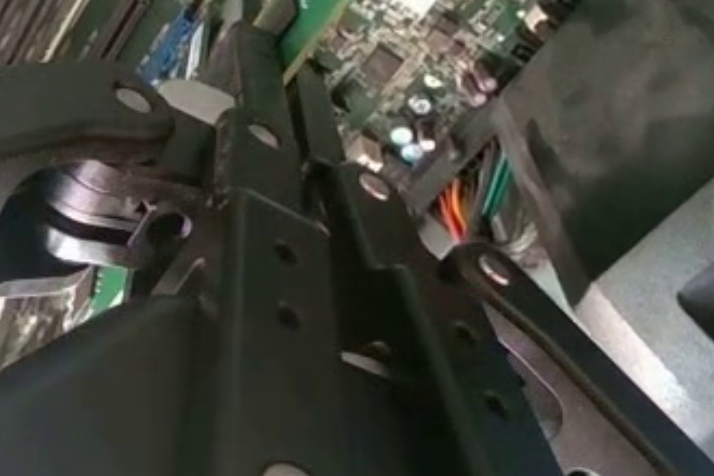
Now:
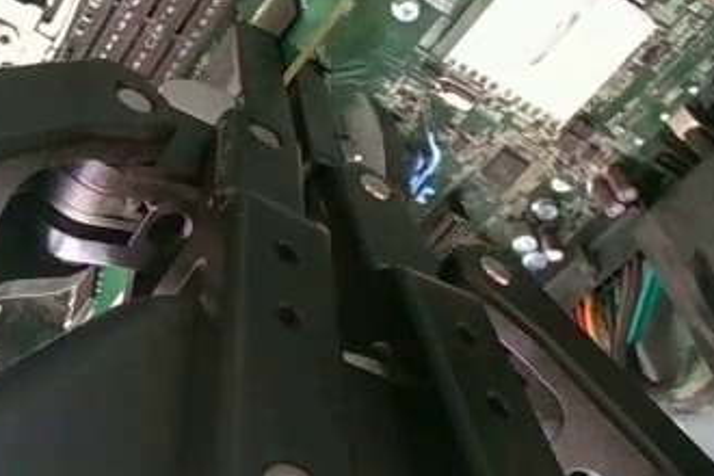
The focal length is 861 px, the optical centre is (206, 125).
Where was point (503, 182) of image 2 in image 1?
[380, 78]
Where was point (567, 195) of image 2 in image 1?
[440, 91]
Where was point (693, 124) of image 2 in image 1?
[542, 17]
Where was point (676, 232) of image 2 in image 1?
[516, 107]
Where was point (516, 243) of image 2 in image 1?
[394, 135]
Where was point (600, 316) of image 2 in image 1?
[465, 197]
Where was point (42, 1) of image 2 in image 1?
out of view
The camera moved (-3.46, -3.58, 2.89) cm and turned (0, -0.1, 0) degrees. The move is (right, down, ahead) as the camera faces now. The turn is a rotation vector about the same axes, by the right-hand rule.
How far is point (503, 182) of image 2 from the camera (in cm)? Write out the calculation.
Match in image 1: (380, 78)
Lens distortion: small
Without the rotation = (380, 78) rotated by (0, 0.1, 0) degrees = (382, 78)
Shift in x = 382 - 503 = -121 px
Pixels from centre = 382 - 206 = 176 px
Depth = (focal length * move right - pixels from centre * move ahead) / shift = (861 * (-3.46) - 176 * 2.89) / (-121) = (-2979.06 - 508.64) / (-121) = -3487.7 / (-121) = 28.8 cm
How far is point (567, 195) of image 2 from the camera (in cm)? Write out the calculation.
Match in image 1: (440, 91)
Lens distortion: small
Without the rotation = (440, 91) rotated by (0, 0.1, 0) degrees = (442, 91)
Shift in x = 442 - 567 = -125 px
Pixels from centre = 442 - 206 = 236 px
Depth = (focal length * move right - pixels from centre * move ahead) / shift = (861 * (-3.46) - 236 * 2.89) / (-125) = (-2979.06 - 682.04) / (-125) = -3661.1 / (-125) = 29.3 cm
